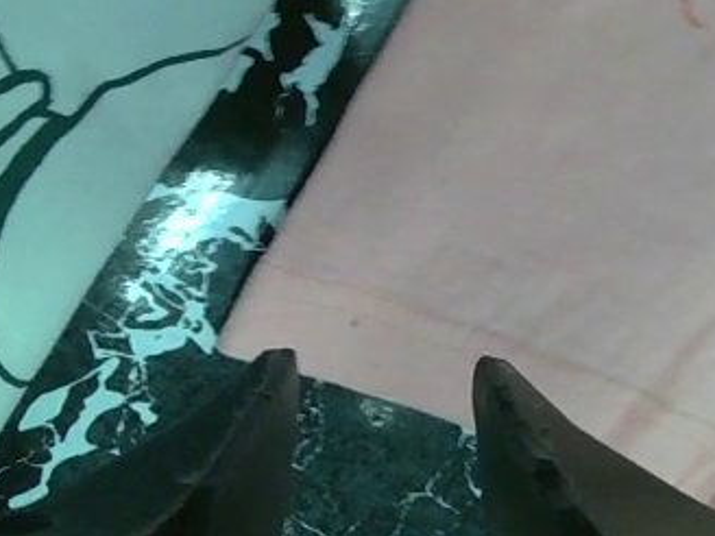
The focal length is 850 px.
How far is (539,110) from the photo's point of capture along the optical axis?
186mm

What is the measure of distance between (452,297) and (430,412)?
3.7 cm

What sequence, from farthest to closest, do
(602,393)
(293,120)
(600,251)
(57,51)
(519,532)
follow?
(602,393) → (600,251) → (293,120) → (57,51) → (519,532)

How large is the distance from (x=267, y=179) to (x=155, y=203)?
0.024 m

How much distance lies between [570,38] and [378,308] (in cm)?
7.6

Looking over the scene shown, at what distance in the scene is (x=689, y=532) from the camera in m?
0.074

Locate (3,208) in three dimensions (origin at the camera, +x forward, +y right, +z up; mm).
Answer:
(153, -63, 11)

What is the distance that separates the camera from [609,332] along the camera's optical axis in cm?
21.9

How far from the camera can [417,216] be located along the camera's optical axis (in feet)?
0.639

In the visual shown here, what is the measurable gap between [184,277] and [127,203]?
0.109 feet

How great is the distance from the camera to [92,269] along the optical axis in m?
0.169

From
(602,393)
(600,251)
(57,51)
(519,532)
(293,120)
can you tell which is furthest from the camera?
(602,393)

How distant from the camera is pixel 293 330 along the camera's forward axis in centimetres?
20.3

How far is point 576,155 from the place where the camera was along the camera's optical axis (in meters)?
0.193

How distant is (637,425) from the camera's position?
9.35 inches

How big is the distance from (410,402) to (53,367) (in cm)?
8.8

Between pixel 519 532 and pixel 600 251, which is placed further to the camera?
pixel 600 251

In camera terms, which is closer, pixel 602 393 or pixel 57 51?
pixel 57 51

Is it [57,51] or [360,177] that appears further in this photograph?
[360,177]

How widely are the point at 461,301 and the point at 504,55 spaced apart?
0.199 feet

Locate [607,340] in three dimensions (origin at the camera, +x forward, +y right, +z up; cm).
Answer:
(22.0, 6.6, -1.9)

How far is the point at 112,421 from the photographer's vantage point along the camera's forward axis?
210 mm

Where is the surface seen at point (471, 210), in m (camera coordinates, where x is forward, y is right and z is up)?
(0.196, 0.027, 0.013)
